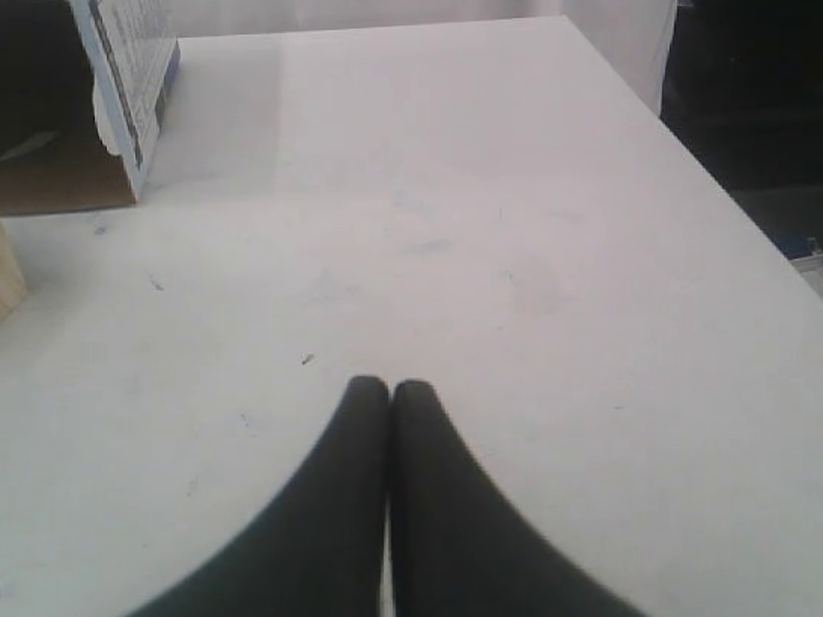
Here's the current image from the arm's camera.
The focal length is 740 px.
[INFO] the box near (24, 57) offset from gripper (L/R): Left 22.5 cm
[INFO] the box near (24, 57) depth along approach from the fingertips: 38.1 cm
